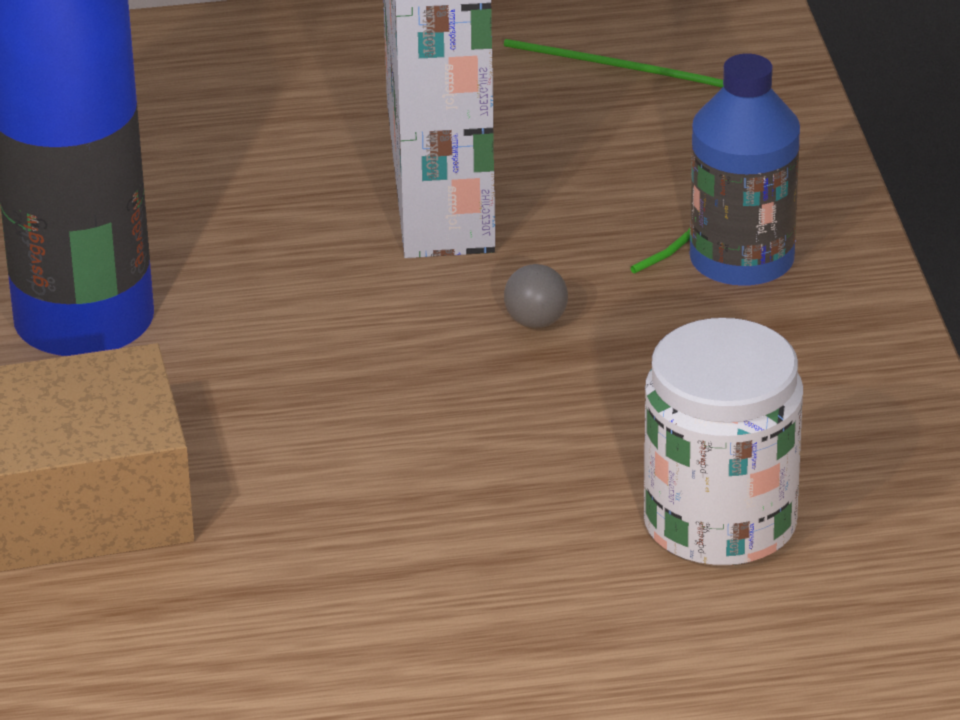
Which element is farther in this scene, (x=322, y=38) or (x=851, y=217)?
(x=322, y=38)

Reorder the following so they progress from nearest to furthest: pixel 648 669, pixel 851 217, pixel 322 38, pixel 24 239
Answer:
1. pixel 648 669
2. pixel 24 239
3. pixel 851 217
4. pixel 322 38

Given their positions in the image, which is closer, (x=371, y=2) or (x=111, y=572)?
(x=111, y=572)

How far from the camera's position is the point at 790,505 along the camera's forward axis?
2.157 meters

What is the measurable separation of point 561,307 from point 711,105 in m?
0.156

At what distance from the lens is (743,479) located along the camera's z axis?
212.0 centimetres

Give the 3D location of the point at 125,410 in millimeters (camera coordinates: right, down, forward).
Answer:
(-204, 29, 2174)

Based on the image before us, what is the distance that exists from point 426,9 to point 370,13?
352 millimetres

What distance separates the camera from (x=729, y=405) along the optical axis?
2092mm

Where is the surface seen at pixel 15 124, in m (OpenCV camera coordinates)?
(-0.275, -0.139, 2.240)

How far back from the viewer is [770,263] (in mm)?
2378

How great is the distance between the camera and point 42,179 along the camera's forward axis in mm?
2256

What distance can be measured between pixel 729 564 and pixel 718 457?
0.257 ft

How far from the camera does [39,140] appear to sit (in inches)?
88.17

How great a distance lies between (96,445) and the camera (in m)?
2.148

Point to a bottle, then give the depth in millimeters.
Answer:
(744, 178), 2334 millimeters

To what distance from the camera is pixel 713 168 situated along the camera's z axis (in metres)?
2.339

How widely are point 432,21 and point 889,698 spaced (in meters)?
0.522
